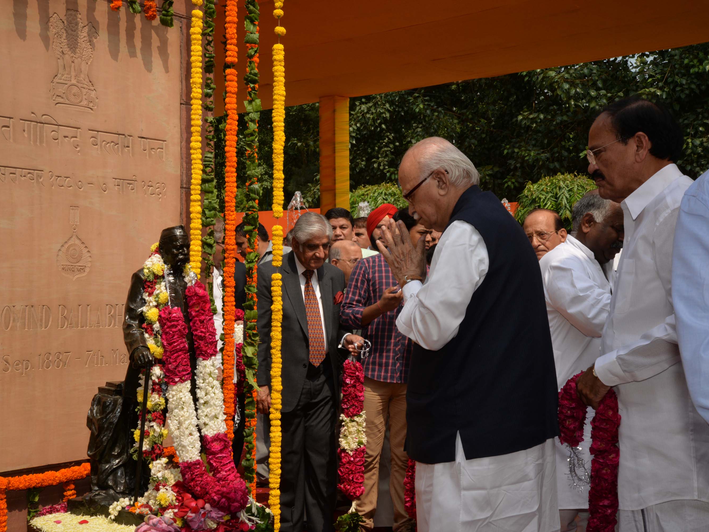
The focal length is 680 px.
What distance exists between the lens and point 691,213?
144 cm

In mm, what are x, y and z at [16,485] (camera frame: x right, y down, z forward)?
(-1959, 1272, 3942)

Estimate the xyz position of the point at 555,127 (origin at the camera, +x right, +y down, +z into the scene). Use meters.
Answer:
(4.58, -3.15, 15.65)

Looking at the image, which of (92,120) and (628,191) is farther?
(92,120)

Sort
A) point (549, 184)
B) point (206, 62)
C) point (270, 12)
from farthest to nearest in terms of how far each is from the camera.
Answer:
1. point (549, 184)
2. point (270, 12)
3. point (206, 62)

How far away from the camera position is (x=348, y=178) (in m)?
8.52

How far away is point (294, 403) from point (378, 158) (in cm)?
1368

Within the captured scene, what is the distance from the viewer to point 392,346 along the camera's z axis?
4.79 metres

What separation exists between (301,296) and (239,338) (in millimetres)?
529

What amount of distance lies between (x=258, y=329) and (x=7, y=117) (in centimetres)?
200

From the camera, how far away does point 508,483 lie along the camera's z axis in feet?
8.12

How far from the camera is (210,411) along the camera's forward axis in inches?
139

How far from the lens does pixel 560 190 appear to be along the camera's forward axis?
11.8 m

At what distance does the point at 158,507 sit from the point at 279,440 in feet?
2.35

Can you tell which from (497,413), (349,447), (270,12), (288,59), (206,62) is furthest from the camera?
(288,59)

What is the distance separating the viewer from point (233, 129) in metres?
3.69

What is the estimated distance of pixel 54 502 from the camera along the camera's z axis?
13.6ft

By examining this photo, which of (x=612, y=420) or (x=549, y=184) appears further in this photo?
(x=549, y=184)

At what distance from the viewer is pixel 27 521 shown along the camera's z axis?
405 centimetres

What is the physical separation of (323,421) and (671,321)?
2932 millimetres

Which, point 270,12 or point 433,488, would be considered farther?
point 270,12

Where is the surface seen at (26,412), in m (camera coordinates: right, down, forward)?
(-1.93, 0.86, 3.99)

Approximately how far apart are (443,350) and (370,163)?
16.0 metres
